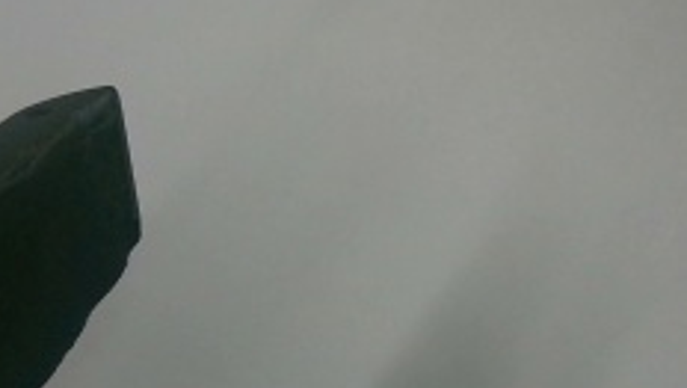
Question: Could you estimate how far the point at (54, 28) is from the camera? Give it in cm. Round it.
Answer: 23 centimeters

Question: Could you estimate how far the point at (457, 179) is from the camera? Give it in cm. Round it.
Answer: 20 centimeters

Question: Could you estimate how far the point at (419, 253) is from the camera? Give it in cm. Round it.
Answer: 19 centimeters

